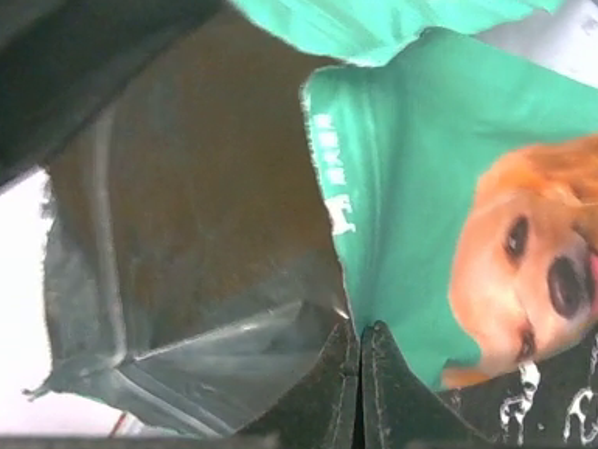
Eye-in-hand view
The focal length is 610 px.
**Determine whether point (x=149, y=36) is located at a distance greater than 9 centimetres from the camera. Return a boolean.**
true

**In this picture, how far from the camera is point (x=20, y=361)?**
Its depth is about 67.3 centimetres.

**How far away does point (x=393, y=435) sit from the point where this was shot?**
That's 7.8 centimetres.

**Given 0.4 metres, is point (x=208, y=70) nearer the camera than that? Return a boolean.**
true

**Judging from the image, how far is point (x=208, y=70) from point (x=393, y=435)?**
I'd say 11.8 centimetres.

